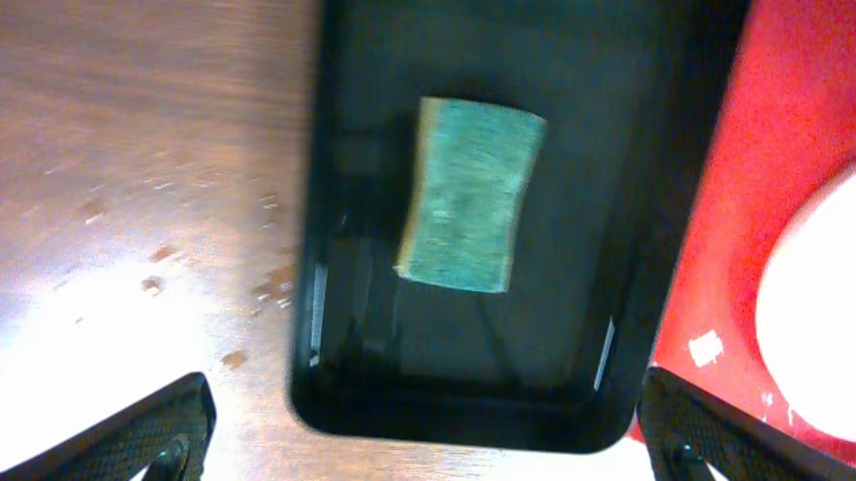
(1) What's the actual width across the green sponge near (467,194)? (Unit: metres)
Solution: Close to 0.055 metres.
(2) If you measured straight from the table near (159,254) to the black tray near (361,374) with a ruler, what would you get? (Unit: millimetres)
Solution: It comes to 135 millimetres.
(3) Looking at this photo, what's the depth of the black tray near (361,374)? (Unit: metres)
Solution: About 0.267 metres.
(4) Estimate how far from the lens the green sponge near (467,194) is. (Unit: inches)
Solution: I'd estimate 8.6 inches.
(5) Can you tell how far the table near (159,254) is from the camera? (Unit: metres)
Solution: It's roughly 0.243 metres from the lens.
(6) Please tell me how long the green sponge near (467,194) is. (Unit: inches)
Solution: It's about 3.8 inches long.
